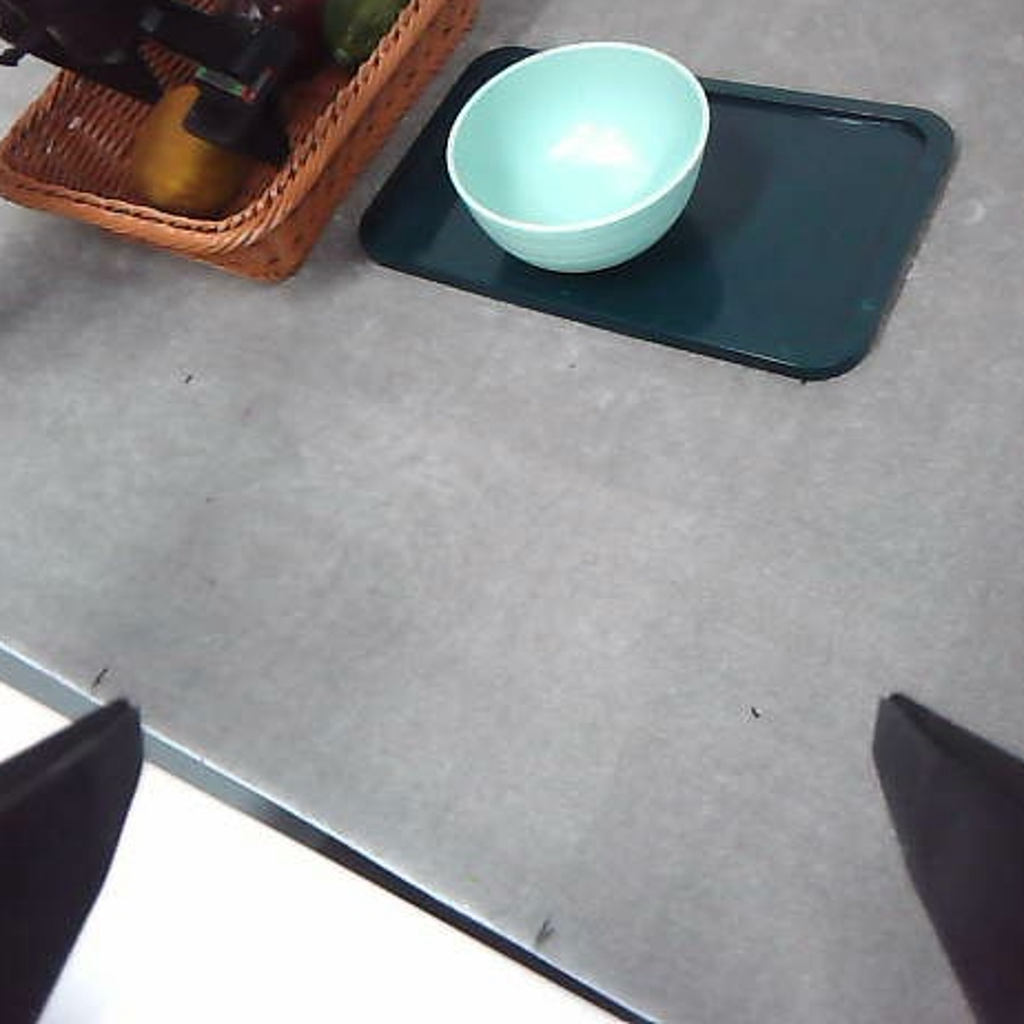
- For grasp planning: is the width of the mint-green bowl at pixel <575, 149> more than 6 centimeters?
- Yes
- Taking the mint-green bowl at pixel <575, 149> as the fixed target, in which direction, right or left, must the wicker basket at pixel <63, 158> travel within the frame?
- Right
